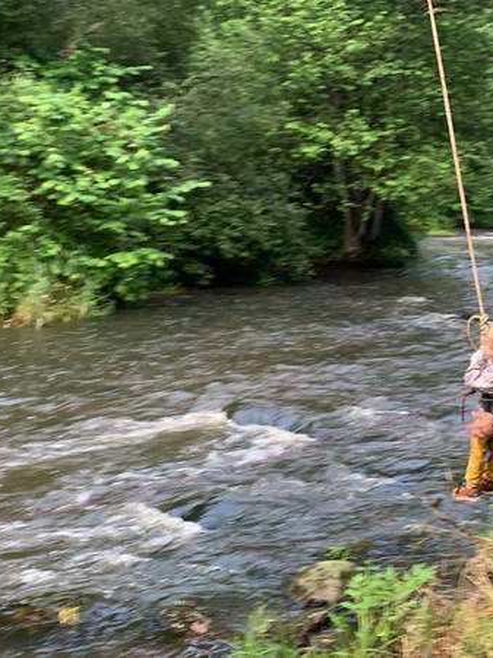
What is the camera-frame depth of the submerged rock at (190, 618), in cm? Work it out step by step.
Edges: (164, 619), (211, 619)
Actual span across the line of sight: about 25.6 cm
Span in pixels = 211 - 164 = 47 px
Focal length: about 950 px
Depth = focal length * actual span / span in pixels = 950 * 25.6 / 47 = 517.4 cm
